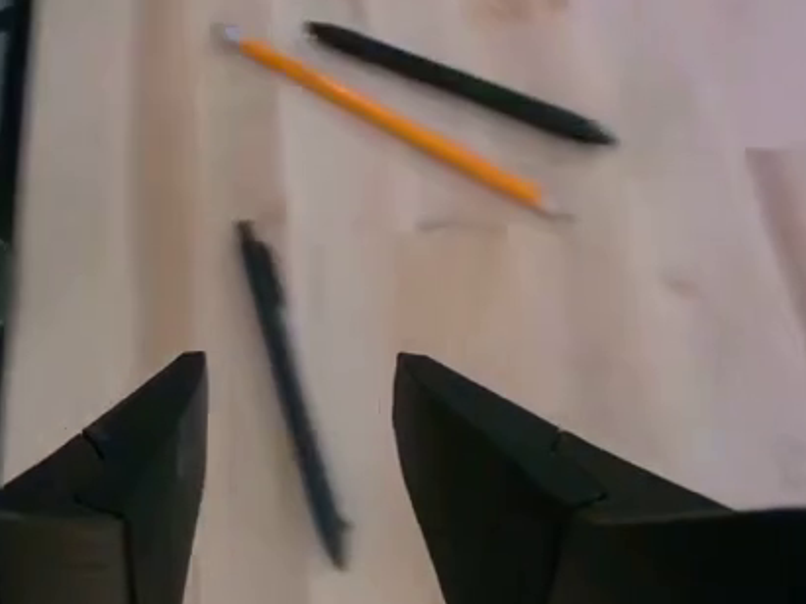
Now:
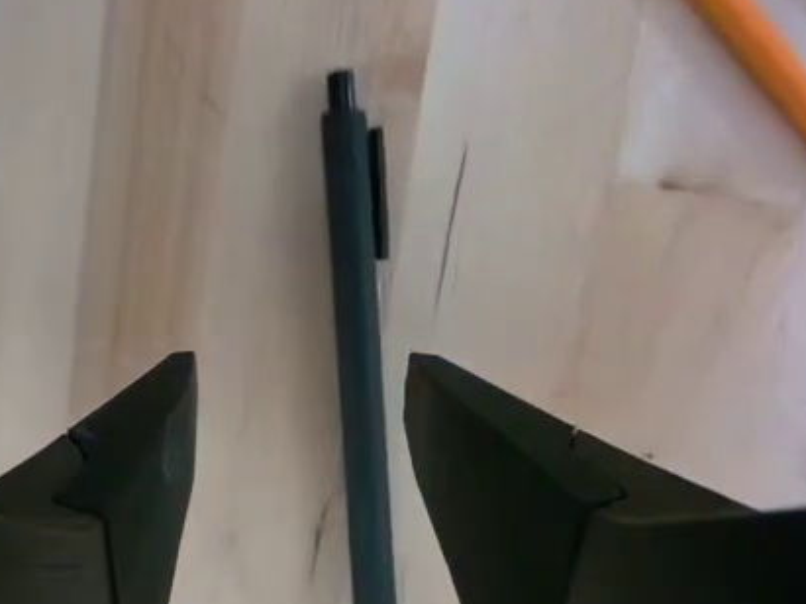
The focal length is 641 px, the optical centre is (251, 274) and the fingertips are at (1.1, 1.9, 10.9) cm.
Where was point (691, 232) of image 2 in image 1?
[447, 250]
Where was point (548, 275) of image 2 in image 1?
[376, 294]
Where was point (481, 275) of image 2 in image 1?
[341, 305]
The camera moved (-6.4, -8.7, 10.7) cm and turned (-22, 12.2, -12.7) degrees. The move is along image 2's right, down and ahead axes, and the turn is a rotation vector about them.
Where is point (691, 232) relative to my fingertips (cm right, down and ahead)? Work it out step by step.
In image 1: (447, 250)
Lens distortion: small
Without the rotation = (447, 250) rotated by (22, -12.2, 12.7) degrees = (343, 27)
Parallax in x = 343 − 691 = -348 px
Pixels from centre = 343 − 251 = 92 px
Depth = (focal length × move right − pixels from centre × move ahead) ÷ parallax = (641 × (-6.4) − 92 × 10.7) ÷ (-348) = (-4102.4 − 984.4) ÷ (-348) = -5086.8 ÷ (-348) = 14.6 cm
Right of the camera ≈ 10.2 cm
Down from the camera ≈ -1.0 cm
From the fingertips = (right, down, depth) − fingertips = (10.2, -1.0, 14.6) − (1.1, 1.9, 10.9) = (9.1, -2.9, 3.7) cm
Between the fingers? no
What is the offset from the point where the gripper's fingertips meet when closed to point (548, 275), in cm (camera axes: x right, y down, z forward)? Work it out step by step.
In image 1: (376, 294)
Lens distortion: small
Without the rotation = (376, 294) rotated by (22, -12.2, 12.7) degrees = (261, 55)
Parallax in x = 261 − 548 = -287 px
Pixels from centre = 261 − 251 = 10 px
Depth = (focal length × move right − pixels from centre × move ahead) ÷ parallax = (641 × (-6.4) − 10 × 10.7) ÷ (-287) = (-4102.4 − 107) ÷ (-287) = -4209.4 ÷ (-287) = 14.7 cm
Right of the camera = (x − centre x) × depth ÷ focal length = (548 − 251) × 14.7 ÷ 641 = 6.8 cm
Down from the camera = (y − centre y) × depth ÷ focal length = (275 − 274) × 14.7 ÷ 641 = 0.0 cm
From the fingertips = (right, down, depth) − fingertips = (6.8, 0.0, 14.7) − (1.1, 1.9, 10.9) = (5.7, -1.9, 3.8) cm
Between the fingers? no
